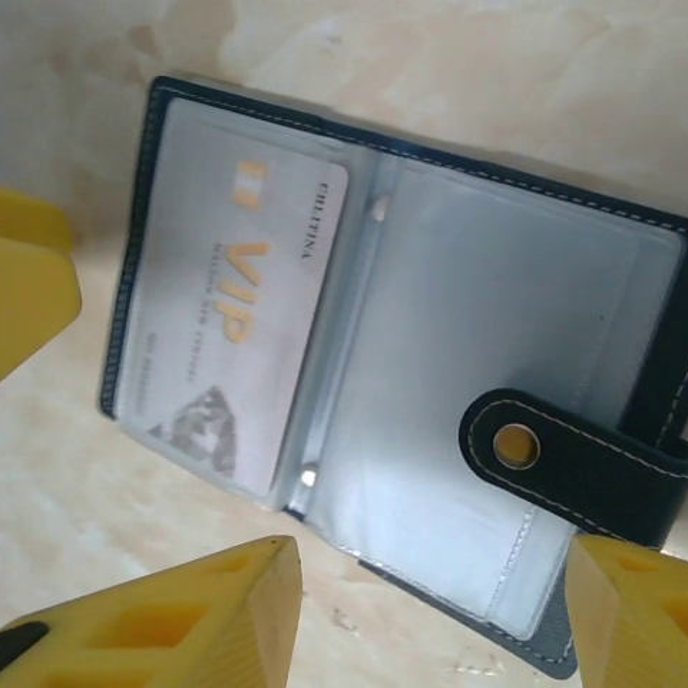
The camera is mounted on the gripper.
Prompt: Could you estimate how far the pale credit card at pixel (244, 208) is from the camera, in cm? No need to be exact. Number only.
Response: 14

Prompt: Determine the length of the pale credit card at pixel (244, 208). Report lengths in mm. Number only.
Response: 90

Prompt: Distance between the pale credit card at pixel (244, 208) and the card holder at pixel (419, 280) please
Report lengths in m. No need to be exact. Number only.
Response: 0.05

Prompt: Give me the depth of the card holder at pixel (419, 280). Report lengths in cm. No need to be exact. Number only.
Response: 14

